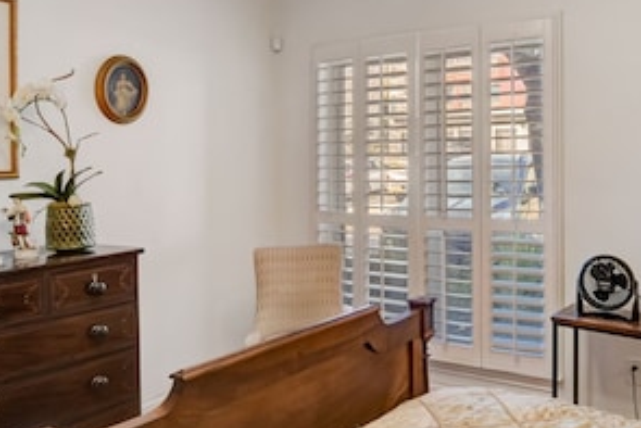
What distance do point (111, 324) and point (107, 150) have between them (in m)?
0.94

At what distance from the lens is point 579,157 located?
3.08 m

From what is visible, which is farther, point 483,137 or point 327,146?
point 327,146

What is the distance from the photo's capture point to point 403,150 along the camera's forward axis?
3.66 m

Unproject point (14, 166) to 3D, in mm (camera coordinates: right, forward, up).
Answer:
(-1303, 3047, 221)

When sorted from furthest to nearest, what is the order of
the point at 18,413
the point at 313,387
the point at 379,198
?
the point at 379,198, the point at 18,413, the point at 313,387

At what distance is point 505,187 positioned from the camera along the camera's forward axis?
10.9 feet

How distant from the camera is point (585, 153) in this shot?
121 inches

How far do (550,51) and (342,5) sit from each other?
1.37 meters

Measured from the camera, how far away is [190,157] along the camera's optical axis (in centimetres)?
380

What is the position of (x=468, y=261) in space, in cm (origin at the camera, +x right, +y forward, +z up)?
(79, 346, -25)

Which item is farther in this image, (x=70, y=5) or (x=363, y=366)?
(x=70, y=5)

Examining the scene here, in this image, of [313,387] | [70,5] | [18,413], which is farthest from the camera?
[70,5]

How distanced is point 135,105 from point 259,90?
2.97 ft

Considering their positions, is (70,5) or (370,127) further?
(370,127)

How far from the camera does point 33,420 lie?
2.64 meters

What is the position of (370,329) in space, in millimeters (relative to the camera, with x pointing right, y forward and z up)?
(169, 2127, -359)

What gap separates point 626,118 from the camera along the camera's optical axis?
9.59 ft

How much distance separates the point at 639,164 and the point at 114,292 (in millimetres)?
2382

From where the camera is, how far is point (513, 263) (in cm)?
331

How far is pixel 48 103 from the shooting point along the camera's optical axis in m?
3.14

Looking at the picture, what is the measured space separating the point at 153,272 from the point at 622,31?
8.72ft

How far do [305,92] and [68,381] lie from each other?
2.14 meters
